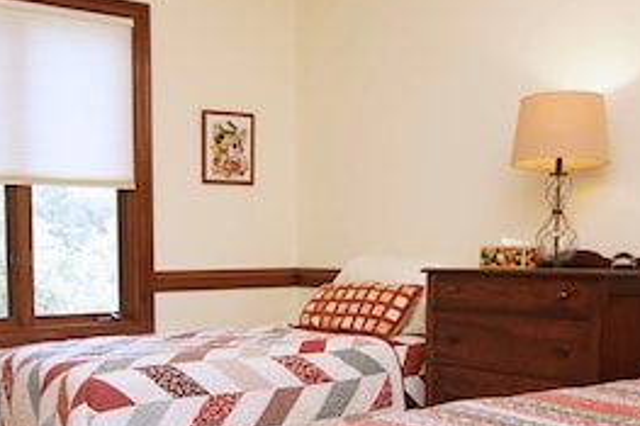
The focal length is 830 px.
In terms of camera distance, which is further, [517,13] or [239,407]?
[517,13]

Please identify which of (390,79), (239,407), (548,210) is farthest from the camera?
(390,79)

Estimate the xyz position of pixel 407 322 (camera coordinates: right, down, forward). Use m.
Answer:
(0.38, 0.49, 3.72)

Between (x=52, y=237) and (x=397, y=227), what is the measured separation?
1741 mm

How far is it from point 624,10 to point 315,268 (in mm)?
2153

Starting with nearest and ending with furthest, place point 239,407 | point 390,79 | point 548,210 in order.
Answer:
1. point 239,407
2. point 548,210
3. point 390,79

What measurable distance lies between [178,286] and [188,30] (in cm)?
137

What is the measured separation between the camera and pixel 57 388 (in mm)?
2794

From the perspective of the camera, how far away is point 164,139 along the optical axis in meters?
4.41

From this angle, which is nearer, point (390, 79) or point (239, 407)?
point (239, 407)

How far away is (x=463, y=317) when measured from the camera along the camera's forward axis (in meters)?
3.14

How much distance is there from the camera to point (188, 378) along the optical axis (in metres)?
2.91

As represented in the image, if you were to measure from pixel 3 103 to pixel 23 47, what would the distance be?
0.29m

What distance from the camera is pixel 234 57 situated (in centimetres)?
473

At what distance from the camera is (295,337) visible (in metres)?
3.59

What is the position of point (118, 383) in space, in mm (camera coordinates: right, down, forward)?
(-688, 578, 2738)

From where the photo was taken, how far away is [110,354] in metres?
3.08

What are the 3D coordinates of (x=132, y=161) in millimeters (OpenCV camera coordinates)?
(-974, -259, 4272)

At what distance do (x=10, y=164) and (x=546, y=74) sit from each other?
2424 mm

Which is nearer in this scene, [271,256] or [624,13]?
[624,13]

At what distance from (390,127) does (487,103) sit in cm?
63

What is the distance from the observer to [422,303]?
3.75m

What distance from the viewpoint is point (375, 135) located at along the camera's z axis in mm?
4455
